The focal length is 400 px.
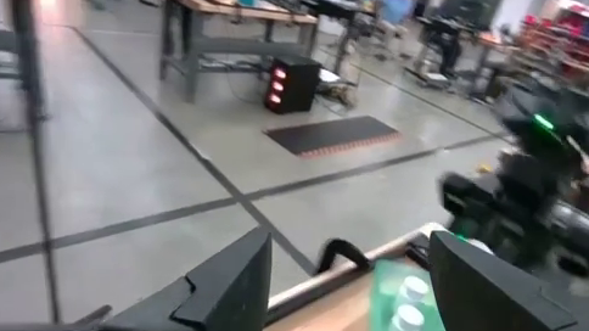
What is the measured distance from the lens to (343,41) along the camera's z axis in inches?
195.56

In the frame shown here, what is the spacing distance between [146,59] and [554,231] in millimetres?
4674

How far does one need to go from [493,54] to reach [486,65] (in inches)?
7.52

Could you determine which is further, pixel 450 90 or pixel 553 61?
pixel 450 90

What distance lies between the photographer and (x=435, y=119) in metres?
5.05

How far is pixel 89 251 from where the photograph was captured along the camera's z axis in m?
1.84

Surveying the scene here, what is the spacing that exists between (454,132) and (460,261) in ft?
16.76

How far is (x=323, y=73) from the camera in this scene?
16.352 ft

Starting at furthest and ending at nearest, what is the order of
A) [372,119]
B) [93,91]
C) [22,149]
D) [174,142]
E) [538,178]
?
[372,119] > [93,91] > [174,142] > [22,149] > [538,178]

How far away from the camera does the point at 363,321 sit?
2.163 feet

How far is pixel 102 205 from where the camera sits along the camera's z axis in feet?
7.08

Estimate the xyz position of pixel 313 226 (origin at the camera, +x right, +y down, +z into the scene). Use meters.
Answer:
(0.119, 0.379, 2.412)

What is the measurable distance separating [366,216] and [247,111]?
5.690 feet

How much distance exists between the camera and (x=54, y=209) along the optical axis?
2045mm

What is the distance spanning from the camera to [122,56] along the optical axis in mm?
4402

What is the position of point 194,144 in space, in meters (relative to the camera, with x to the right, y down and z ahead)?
(-0.741, -0.156, 3.001)

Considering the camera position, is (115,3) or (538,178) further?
(115,3)

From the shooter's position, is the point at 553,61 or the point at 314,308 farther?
the point at 553,61

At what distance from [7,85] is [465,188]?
362.4 cm

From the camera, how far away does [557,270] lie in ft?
1.37

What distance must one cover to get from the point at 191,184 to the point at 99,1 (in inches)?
199.28

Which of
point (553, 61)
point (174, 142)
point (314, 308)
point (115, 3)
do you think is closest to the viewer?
point (314, 308)

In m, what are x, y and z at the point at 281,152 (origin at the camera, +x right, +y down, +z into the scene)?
(-0.097, -0.101, 3.217)
